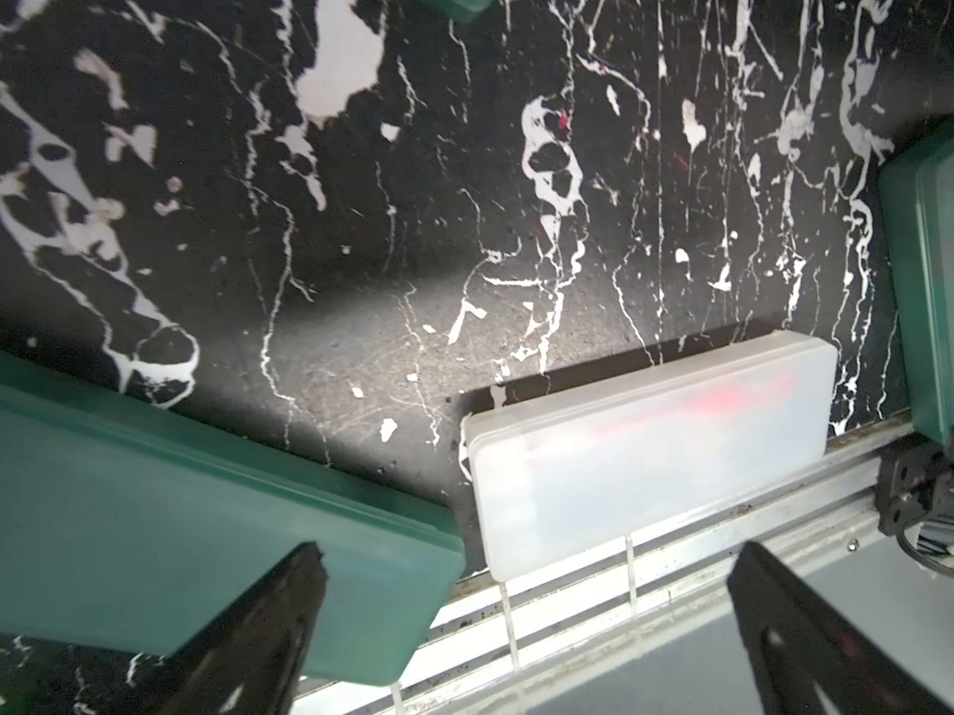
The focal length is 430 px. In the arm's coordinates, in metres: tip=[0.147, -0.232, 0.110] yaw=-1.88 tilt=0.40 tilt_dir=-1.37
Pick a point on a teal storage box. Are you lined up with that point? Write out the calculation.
Teal storage box: at (115, 515)
Spot straight below the gripper: (452, 386)
Gap right in the picture ≈ -0.110 m
Gap up in the picture ≈ -0.014 m
Picture right, in the arm's axes = (cos(yaw), sin(yaw)) = (cos(-1.88), sin(-1.88)) = (-0.304, -0.953)
Picture up, in the arm's axes = (-sin(yaw), cos(yaw)) = (0.953, -0.304)
Move = gap right × picture right + gap up × picture up = -0.110 × (-0.304, -0.953) + (-0.014) × (0.953, -0.304) = (0.020, 0.109) m
New position = tip + move = (0.147, -0.232) + (0.020, 0.109) = (0.167, -0.123) m
Length of the move = √(0.020² + 0.109²) = 0.111 m
Lined up (within 0.02 m)? 0.111 ≥ 0.02, so no
